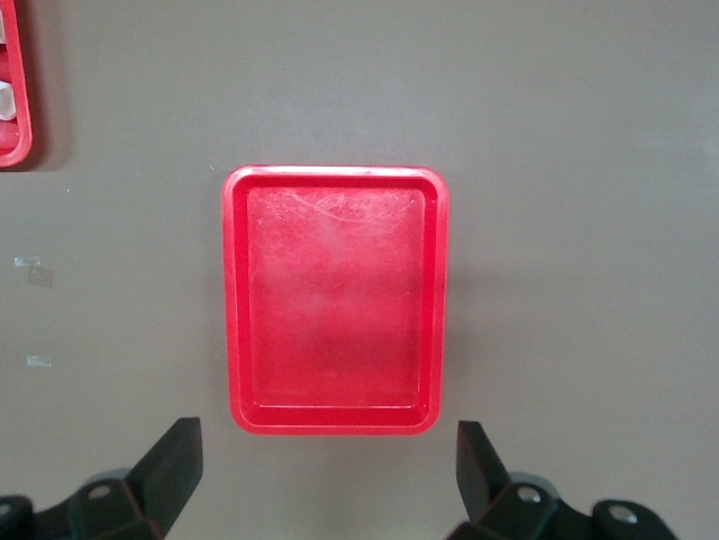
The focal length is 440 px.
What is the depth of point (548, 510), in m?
0.10
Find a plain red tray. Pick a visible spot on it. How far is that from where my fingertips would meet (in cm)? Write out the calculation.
Where the fingertips would meet: pixel (333, 430), depth ≈ 16.4 cm
Plain red tray: pixel (337, 299), depth ≈ 55.2 cm
Forward = object depth - fingertip depth = 55.2 - 16.4 = 38.8 cm
Right of the fingertips ≈ -2.1 cm
Down from the fingertips ≈ -2.4 cm
Straight-line distance = √(forward² + right² + down²) = √(38.8² + (-2.1)² + (-2.4)²) = 38.9 cm
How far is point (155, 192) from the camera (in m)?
0.53
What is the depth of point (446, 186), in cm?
50.6
